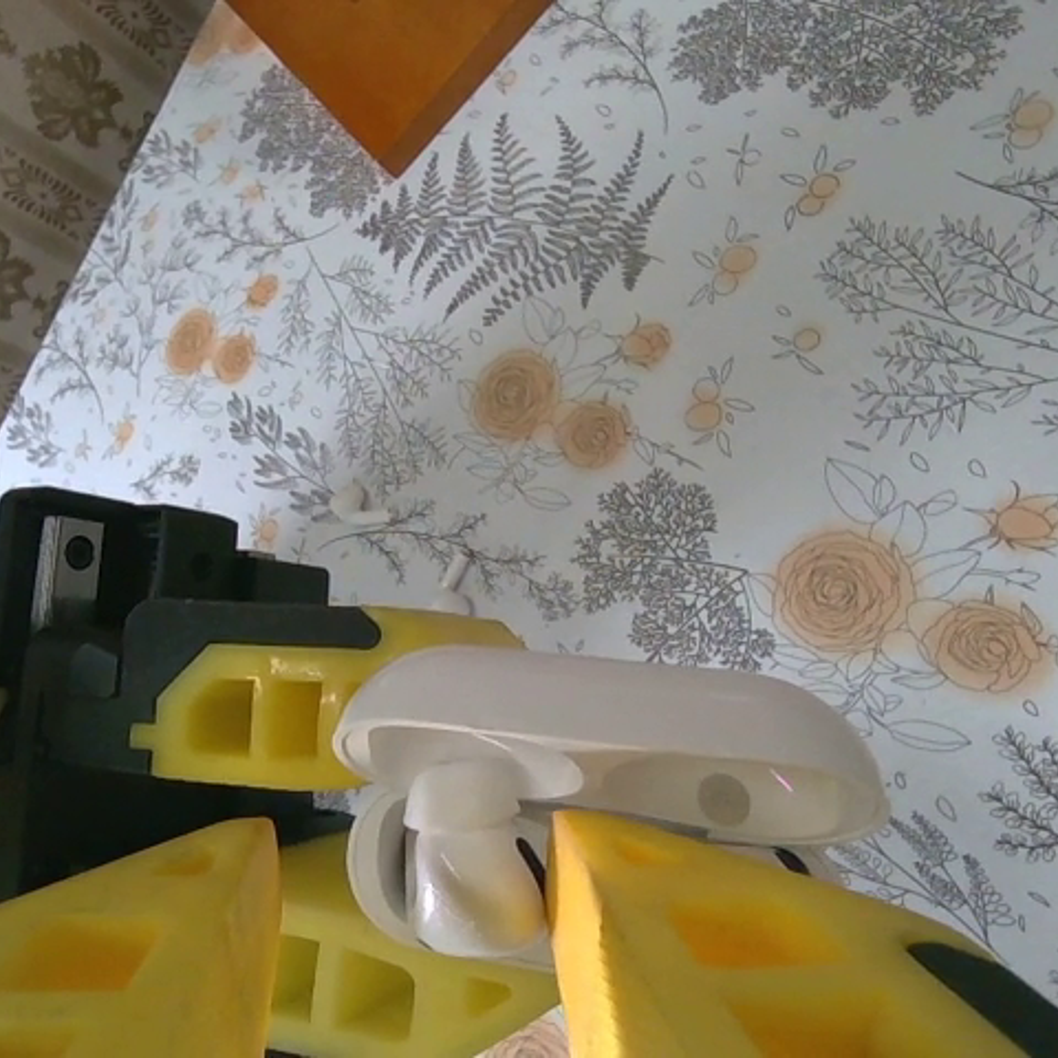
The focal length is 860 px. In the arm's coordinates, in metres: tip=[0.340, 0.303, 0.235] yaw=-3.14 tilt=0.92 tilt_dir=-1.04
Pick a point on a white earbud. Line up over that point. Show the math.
White earbud: at (472, 891)
Going straight down, the gripper lands at: (440, 854)
Offset right in the picture ≈ 0.003 m
Offset up in the picture ≈ -0.004 m
Picture right, in the arm's axes = (cos(yaw), sin(yaw)) = (cos(-3.14), sin(-3.14)) = (-1.000, -0.002)
Picture up, in the arm's axes = (-sin(yaw), cos(yaw)) = (0.002, -1.000)
Move = offset right × picture right + offset up × picture up = 0.003 × (-1.000, -0.002) + (-0.004) × (0.002, -1.000) = (-0.003, 0.004) m
Goal = tip + move = (0.340, 0.303) + (-0.003, 0.004) = (0.337, 0.307) m
Distance to move = √((-0.003)² + 0.004²) = 0.005 m
Already lined up (within 0.02 m)? 0.005 < 0.02, so yes
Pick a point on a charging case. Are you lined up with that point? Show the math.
Charging case: at (737, 761)
Going straight down, the gripper lands at: (440, 854)
Offset right in the picture ≈ 0.032 m
Offset up in the picture ≈ 0.009 m
Picture right, in the arm's axes = (cos(yaw), sin(yaw)) = (cos(-3.14), sin(-3.14)) = (-1.000, -0.002)
Picture up, in the arm's axes = (-sin(yaw), cos(yaw)) = (0.002, -1.000)
Move = offset right × picture right + offset up × picture up = 0.032 × (-1.000, -0.002) + 0.009 × (0.002, -1.000) = (-0.032, -0.009) m
Goal = tip + move = (0.340, 0.303) + (-0.032, -0.009) = (0.308, 0.294) m
Distance to move = √((-0.032)² + (-0.009)²) = 0.033 m
Lined up (within 0.02 m)? 0.033 ≥ 0.02, so no
